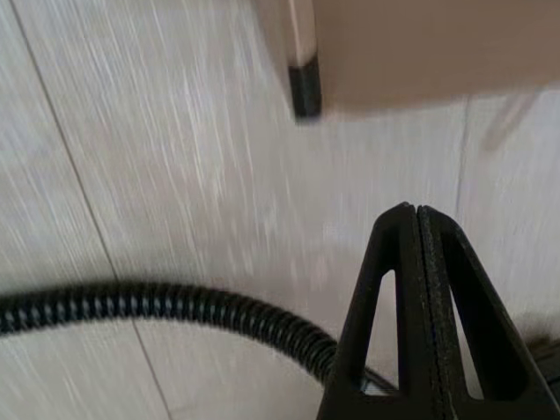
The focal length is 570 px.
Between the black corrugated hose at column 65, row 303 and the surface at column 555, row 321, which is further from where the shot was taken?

the surface at column 555, row 321

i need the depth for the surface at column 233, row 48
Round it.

Looks like 25 cm.

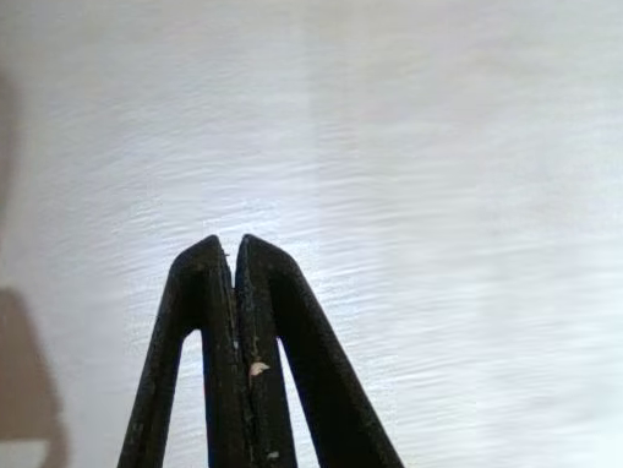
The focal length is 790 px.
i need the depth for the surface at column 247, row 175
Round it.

Looks like 26 cm.

